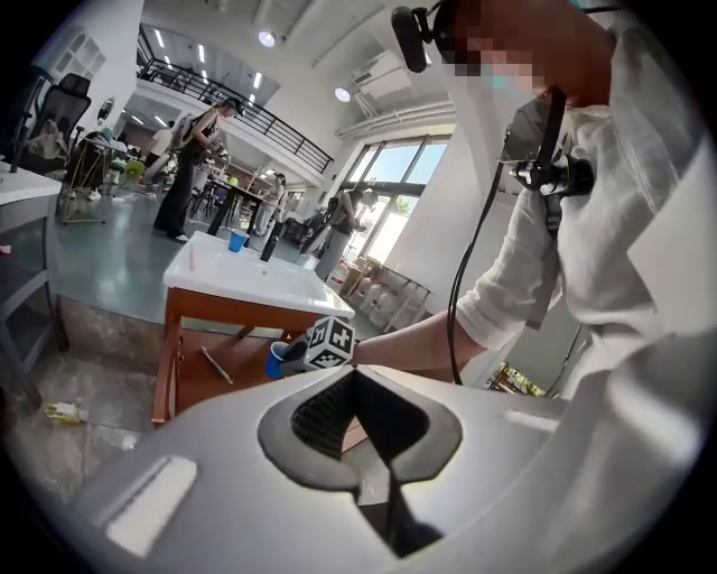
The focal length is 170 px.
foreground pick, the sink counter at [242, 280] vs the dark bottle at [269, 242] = sink counter
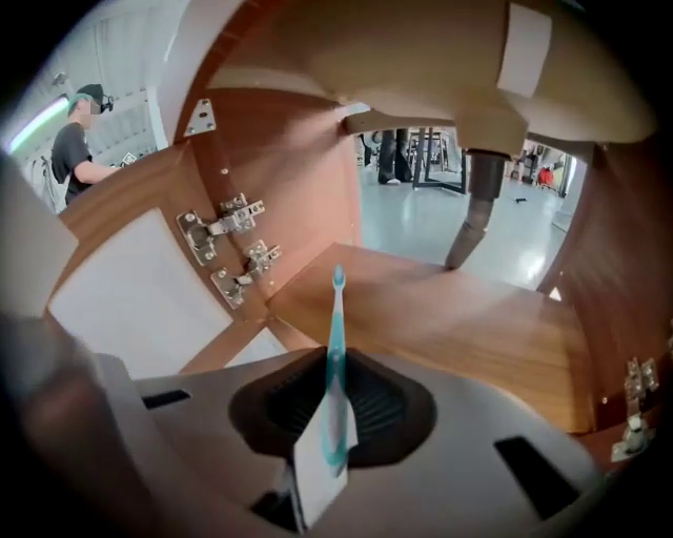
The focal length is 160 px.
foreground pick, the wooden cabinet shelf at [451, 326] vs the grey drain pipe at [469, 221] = grey drain pipe
